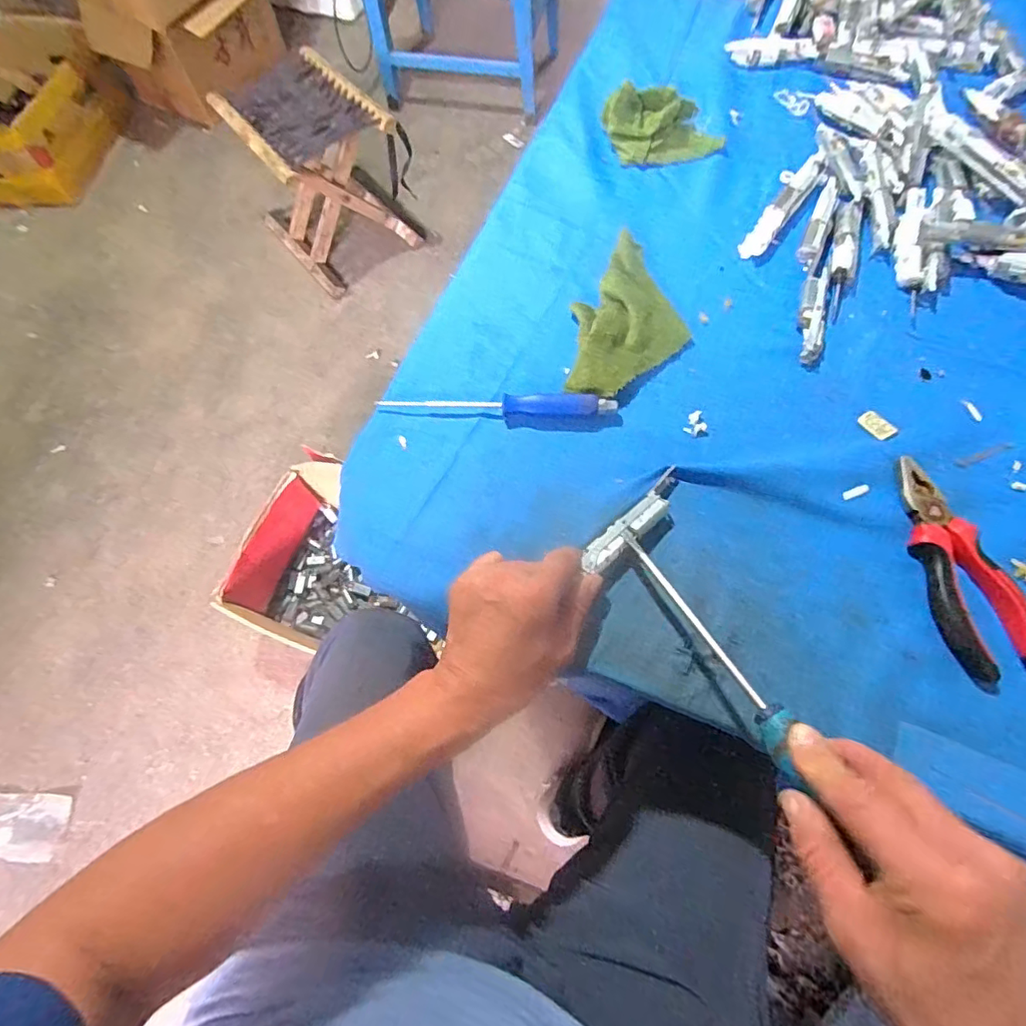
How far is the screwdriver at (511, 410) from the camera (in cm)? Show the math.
Edge pixels: (377, 410), (618, 410)
Actual span parallel to the image plane ≈ 19.2 cm
Span in the image = 618 − 377 = 241 px
Focal length ≈ 550 px
Distance = focal length × actual span / span in the image = 550 × 19.2 / 241 = 43.8 cm
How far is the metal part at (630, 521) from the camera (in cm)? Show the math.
Edge pixels: (584, 571), (679, 481)
Actual span parallel to the image plane ≈ 9.4 cm
Span in the image = √((679 − 584)² + (571 − 481)²) = 131 px
Distance = focal length × actual span / span in the image = 550 × 9.4 / 131 = 39.5 cm
